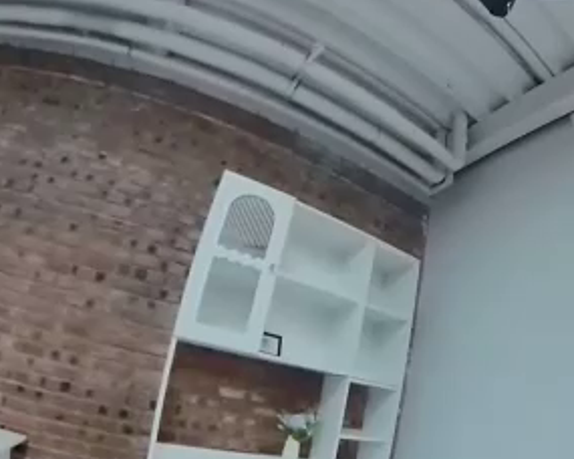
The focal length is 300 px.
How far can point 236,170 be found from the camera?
5.369 ft

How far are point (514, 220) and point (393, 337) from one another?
903 mm

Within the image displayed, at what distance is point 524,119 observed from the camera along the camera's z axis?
1.423m

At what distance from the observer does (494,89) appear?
1.586 metres

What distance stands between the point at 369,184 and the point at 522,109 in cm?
99.6

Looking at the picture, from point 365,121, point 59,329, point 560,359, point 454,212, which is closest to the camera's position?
point 560,359

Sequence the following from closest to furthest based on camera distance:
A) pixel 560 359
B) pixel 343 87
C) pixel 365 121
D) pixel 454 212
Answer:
1. pixel 560 359
2. pixel 343 87
3. pixel 365 121
4. pixel 454 212

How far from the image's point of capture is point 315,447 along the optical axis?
1097 mm

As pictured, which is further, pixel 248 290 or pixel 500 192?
pixel 500 192

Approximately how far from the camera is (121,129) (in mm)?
1504

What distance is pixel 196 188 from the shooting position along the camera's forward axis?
152.2 cm

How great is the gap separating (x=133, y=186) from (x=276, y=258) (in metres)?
0.781

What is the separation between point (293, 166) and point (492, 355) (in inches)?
56.58

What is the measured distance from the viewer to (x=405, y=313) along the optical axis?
135.5 centimetres

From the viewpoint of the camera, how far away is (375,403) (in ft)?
4.044

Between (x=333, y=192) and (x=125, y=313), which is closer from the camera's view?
(x=125, y=313)

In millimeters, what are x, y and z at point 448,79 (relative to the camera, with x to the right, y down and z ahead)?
(870, -921, 1652)

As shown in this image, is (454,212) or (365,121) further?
(454,212)

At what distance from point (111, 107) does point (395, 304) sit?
1.754m

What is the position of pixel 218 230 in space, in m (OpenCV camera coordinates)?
(-0.246, -0.001, 1.134)

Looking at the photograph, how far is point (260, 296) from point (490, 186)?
1.501 m

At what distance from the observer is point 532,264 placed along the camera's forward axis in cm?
116.9

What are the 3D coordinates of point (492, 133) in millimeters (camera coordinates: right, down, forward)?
(1150, -638, 1615)
